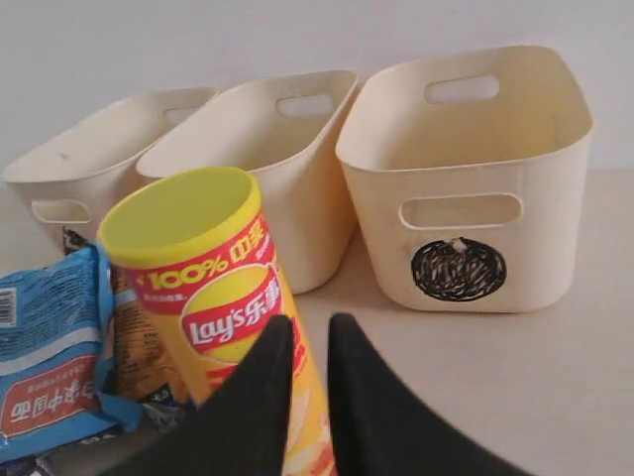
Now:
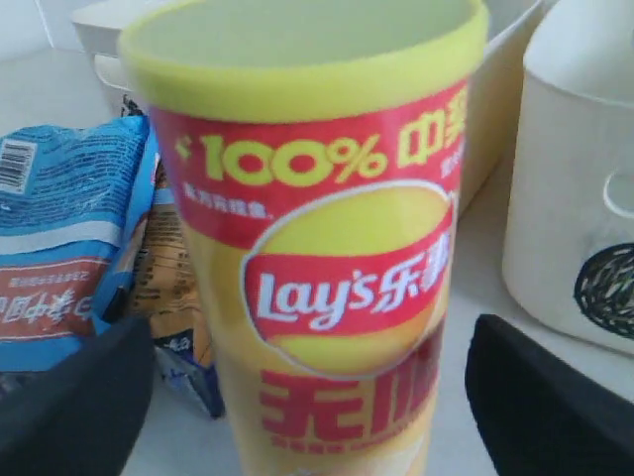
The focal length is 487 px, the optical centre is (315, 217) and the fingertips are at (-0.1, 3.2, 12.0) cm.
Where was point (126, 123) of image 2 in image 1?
[80, 255]
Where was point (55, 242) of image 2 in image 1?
[53, 352]
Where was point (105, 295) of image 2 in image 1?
[100, 377]
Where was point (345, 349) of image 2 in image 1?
[240, 347]
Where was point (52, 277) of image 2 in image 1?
[58, 376]
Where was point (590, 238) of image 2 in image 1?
[407, 247]
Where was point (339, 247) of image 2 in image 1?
[220, 302]
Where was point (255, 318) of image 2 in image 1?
[193, 345]
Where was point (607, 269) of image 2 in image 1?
[425, 262]
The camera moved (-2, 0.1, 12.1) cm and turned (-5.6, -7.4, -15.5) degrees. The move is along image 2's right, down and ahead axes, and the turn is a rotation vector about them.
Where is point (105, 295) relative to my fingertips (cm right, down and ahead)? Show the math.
In image 1: (100, 377)
Lens distortion: too large to triangulate
Depth by eye ≈ 22.6 cm
Right of the camera = (x - centre x) * depth / focal length = (105 - 315) * 22.6 / 487 = -9.7 cm
Down from the camera = (y - centre y) * depth / focal length = (295 - 217) * 22.6 / 487 = 3.6 cm
Offset = (right, down, depth) - fingertips = (-9.7, 3.6, 22.6) - (-0.1, 3.2, 12.0) = (-9.6, 0.4, 10.6) cm
Between the fingers? no
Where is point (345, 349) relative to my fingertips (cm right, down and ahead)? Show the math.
In image 1: (240, 347)
Lens distortion: small
With the camera's turn undone = (240, 347) rotated by (5.6, 7.4, 15.5) degrees = (279, 281)
Shift in y = 281 - 349 = -68 px
Pixels from centre = 281 - 217 = 64 px
Depth = (focal length * move down - pixels from centre * move ahead) / shift = (487 * 0.1 - 64 * 12.1) / (-68) = (48.7 - 774.4) / (-68) = -725.7 / (-68) = 10.7 cm
Right of the camera = (x - centre x) * depth / focal length = (345 - 315) * 10.7 / 487 = 0.7 cm
Down from the camera = (y - centre y) * depth / focal length = (349 - 217) * 10.7 / 487 = 2.9 cm
Offset = (right, down, depth) - fingertips = (0.7, 2.9, 10.7) - (-0.1, 3.2, 12.0) = (0.8, -0.3, -1.3) cm
Between the fingers? yes
